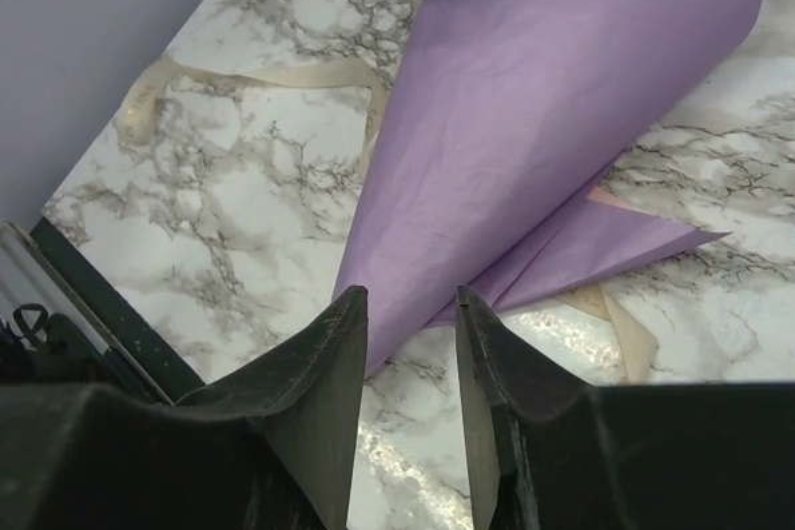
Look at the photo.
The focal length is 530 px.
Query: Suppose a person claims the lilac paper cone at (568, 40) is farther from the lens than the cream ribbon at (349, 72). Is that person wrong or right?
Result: wrong
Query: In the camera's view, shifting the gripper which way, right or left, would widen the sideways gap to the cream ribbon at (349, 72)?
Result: right
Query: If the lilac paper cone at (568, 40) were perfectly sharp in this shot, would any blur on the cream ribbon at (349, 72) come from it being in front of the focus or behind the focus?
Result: behind the focus
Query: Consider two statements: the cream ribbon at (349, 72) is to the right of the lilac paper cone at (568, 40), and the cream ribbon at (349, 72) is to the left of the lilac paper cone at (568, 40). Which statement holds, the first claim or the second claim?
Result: the second claim
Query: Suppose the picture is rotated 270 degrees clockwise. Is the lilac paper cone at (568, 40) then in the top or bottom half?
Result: top
